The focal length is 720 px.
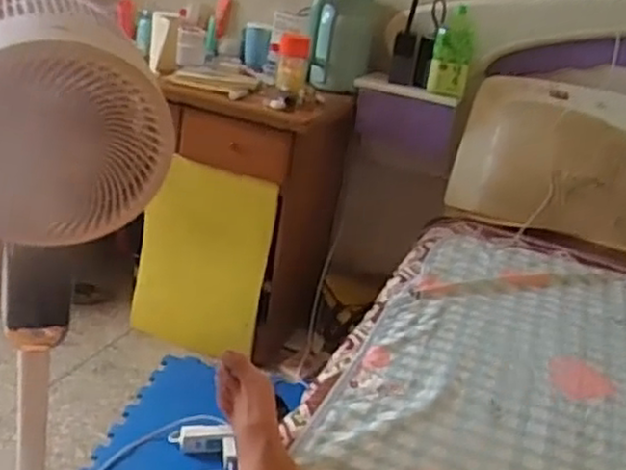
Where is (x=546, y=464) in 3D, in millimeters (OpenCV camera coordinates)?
(299, 294, 927)

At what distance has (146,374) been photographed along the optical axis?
170.9cm

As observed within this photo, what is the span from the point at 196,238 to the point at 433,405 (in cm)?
91.4

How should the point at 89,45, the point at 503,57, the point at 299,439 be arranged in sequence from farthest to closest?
1. the point at 503,57
2. the point at 299,439
3. the point at 89,45

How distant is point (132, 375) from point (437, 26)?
3.540 feet

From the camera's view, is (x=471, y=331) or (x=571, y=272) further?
(x=571, y=272)

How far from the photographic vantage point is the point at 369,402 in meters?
1.019

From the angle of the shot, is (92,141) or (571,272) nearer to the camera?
(92,141)

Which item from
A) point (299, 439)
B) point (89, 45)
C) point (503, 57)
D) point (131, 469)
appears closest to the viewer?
point (89, 45)

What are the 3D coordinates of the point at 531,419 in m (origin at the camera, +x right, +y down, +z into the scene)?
(0.308, 0.260, 1.022)

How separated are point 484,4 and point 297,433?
1.117 meters

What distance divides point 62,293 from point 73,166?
0.239 m

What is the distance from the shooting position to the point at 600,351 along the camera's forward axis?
120.5 centimetres

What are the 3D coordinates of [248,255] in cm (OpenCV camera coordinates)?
(-15.5, 5.0, 173.9)

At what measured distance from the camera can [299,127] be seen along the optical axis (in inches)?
63.37

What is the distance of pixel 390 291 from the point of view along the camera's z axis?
1.325 metres

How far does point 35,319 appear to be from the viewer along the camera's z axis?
928 millimetres

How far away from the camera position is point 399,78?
5.635 feet

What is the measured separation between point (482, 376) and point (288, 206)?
714 mm

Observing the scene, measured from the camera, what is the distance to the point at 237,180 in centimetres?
170.3

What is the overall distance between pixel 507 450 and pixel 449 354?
0.711ft

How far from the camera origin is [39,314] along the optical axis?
0.931 metres

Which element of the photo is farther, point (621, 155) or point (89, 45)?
point (621, 155)
